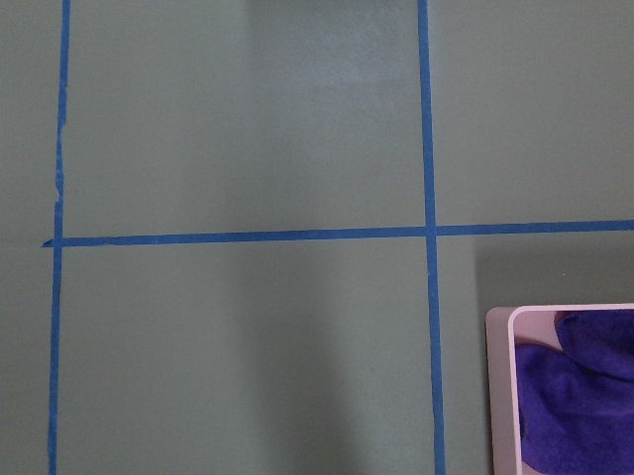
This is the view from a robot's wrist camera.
Question: If I'm looking through this camera, how far away is point (337, 381) in cm?
Answer: Its depth is about 46.4 centimetres.

Question: Point (467, 326) is less than 20 centimetres from camera, true?
Answer: No

Question: please estimate depth for point (255, 241)
Use cm.
Answer: About 48.3 centimetres from the camera.

Question: Depth to point (221, 277), please. Use cm.
Answer: 48.3 centimetres from the camera.

Question: is point (19, 175) further away than 20 centimetres from cam
Answer: Yes

Question: So how far away from us is point (616, 186) in this picture in cm?
Answer: Approximately 45.3 centimetres.

Question: What's the camera's distance to point (318, 311) in cm?
Answer: It's about 47.1 centimetres away.

Question: Distance between point (255, 241) and point (616, 186) please
Use cm.
Answer: I'd say 36.8 centimetres.

